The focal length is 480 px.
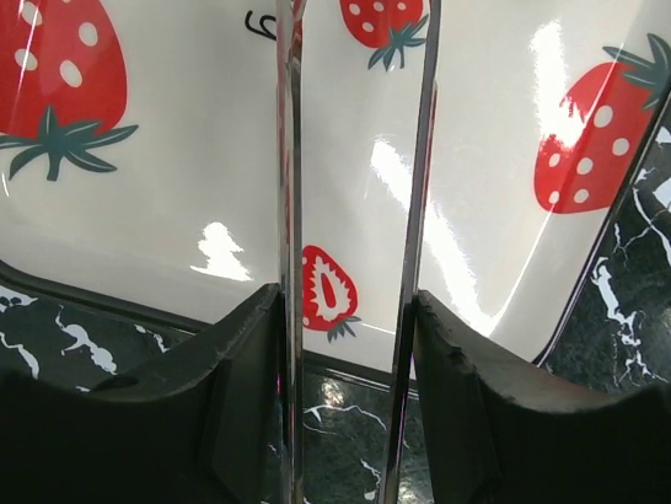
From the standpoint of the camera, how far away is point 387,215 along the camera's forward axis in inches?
8.16

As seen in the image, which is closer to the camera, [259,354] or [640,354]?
[259,354]

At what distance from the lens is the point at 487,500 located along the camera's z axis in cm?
7.1

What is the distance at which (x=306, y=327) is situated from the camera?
215mm

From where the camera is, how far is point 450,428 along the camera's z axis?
9.5cm

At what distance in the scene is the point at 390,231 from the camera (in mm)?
209

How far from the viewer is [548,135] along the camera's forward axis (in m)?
0.20

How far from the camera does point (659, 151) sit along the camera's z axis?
210 mm

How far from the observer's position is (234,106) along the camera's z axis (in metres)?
0.19

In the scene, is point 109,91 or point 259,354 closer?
point 259,354

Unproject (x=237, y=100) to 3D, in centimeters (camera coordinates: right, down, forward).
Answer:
(-3.9, -6.1, 19.1)

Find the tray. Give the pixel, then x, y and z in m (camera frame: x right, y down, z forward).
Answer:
(205,175), at (-0.053, -0.032, 0.198)

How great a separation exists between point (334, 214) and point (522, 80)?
0.10m

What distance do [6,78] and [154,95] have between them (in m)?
0.05

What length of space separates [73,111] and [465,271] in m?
0.17

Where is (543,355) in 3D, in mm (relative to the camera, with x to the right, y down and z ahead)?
(94, 47, 213)

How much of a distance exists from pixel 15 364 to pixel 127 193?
0.10 metres
